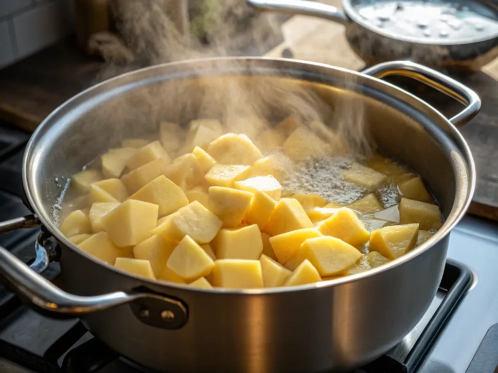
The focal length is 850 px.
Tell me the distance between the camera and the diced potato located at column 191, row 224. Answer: about 53.0 centimeters
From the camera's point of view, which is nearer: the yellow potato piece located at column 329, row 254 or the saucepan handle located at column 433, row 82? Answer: the yellow potato piece
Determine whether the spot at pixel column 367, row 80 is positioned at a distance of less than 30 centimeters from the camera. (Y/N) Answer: N
